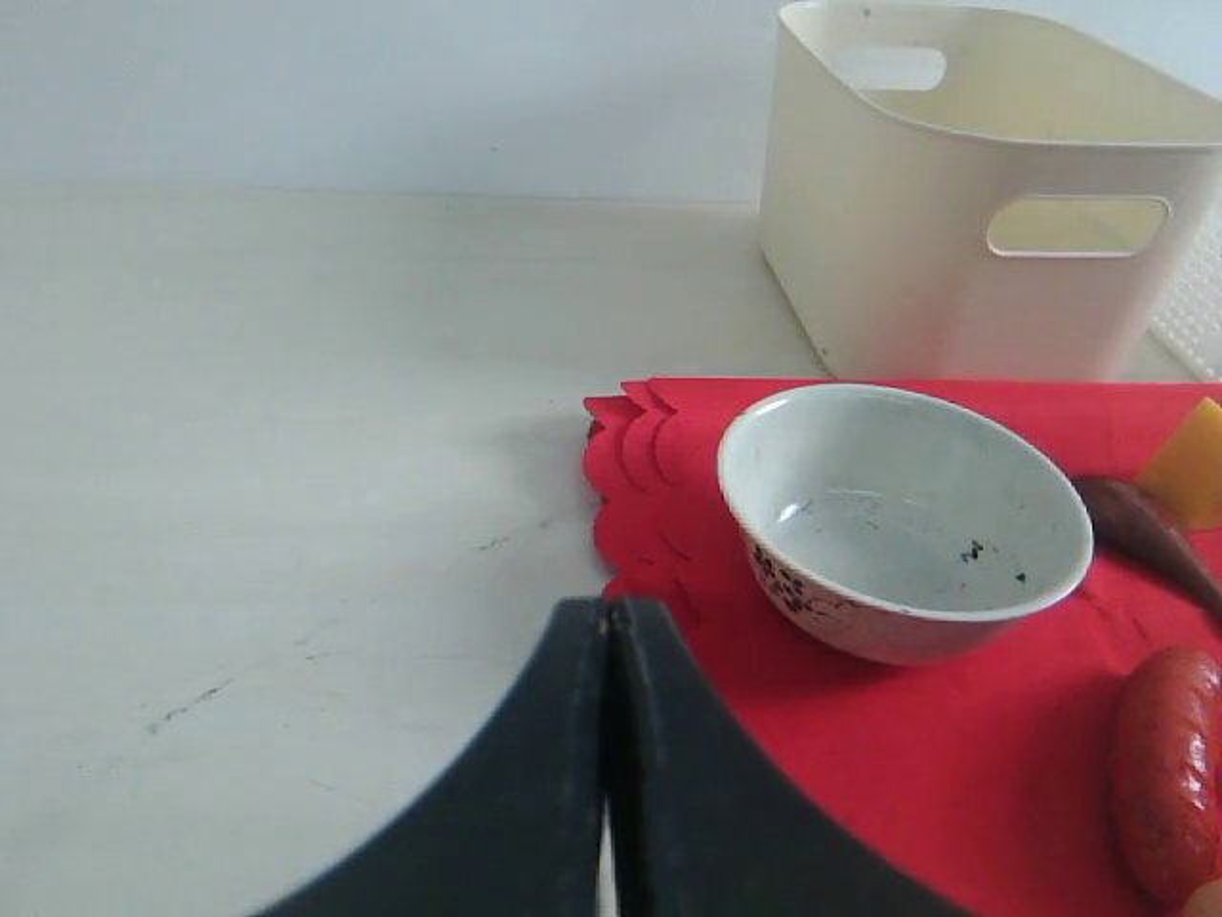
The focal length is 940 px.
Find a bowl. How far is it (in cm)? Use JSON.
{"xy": [902, 518], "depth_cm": 37.2}
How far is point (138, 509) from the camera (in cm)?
38.9
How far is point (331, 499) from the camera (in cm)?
39.7
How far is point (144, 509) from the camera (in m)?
0.389
